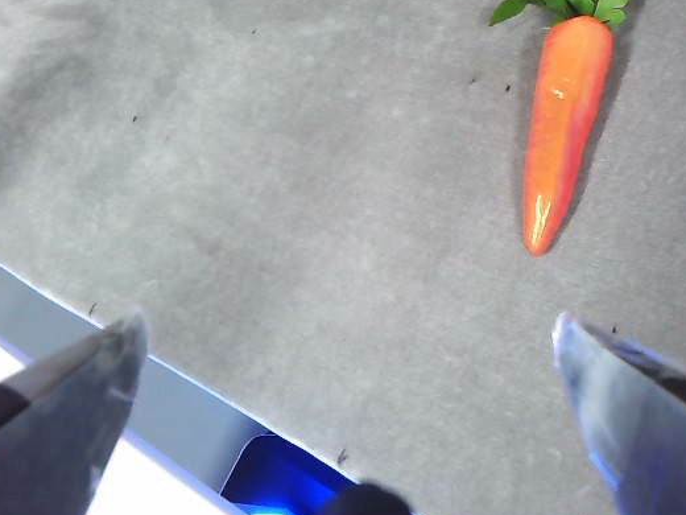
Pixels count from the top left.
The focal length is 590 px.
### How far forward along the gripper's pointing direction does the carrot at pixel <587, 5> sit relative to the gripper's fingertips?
Roughly 26.1 centimeters.

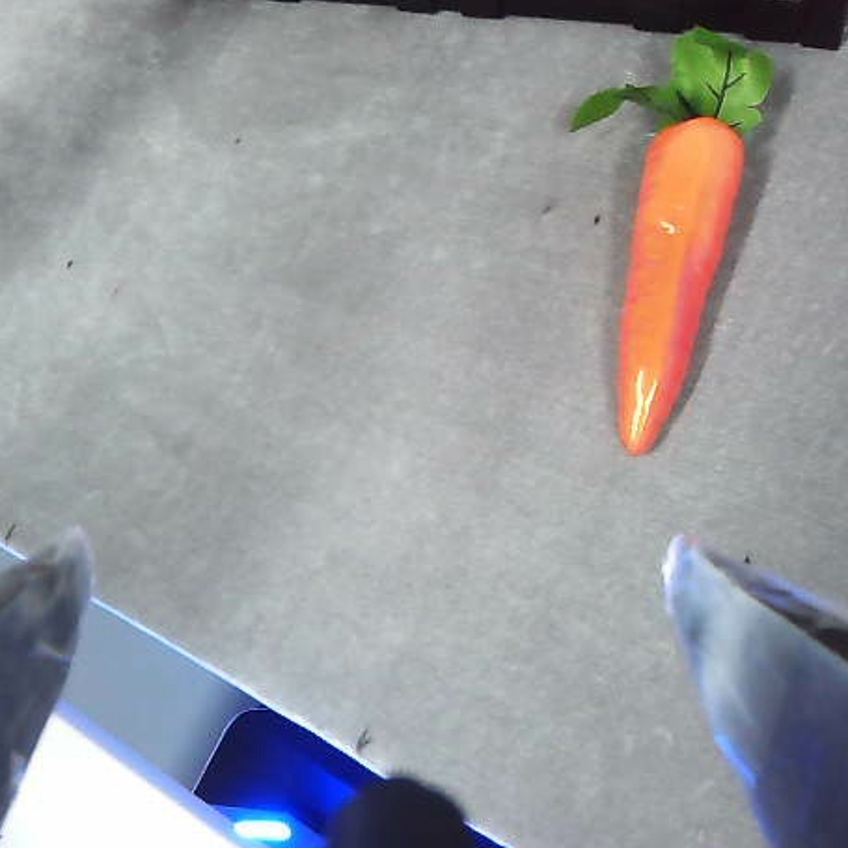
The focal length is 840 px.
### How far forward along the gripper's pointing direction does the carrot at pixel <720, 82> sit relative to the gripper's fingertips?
Roughly 26.0 centimeters.

